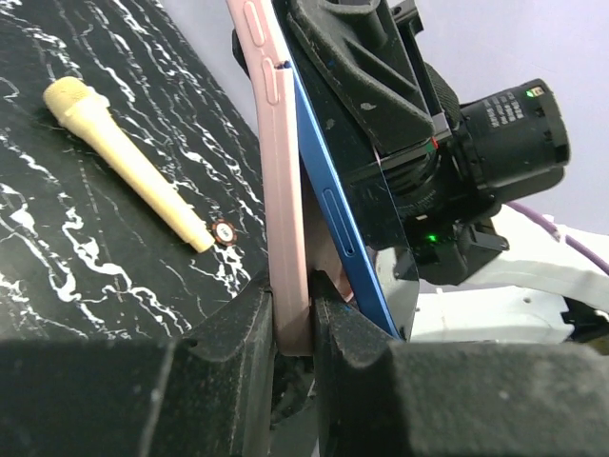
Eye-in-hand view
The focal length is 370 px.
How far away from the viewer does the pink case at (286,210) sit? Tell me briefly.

I'd estimate 106 mm.

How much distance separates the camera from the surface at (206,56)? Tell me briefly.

About 659 mm.

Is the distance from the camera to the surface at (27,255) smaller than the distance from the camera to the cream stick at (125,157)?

Yep

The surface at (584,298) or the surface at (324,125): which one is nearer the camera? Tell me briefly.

The surface at (324,125) sits closer.

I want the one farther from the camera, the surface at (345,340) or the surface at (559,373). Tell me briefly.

The surface at (345,340), by depth.

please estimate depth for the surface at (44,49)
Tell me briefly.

The surface at (44,49) sits about 419 mm away.

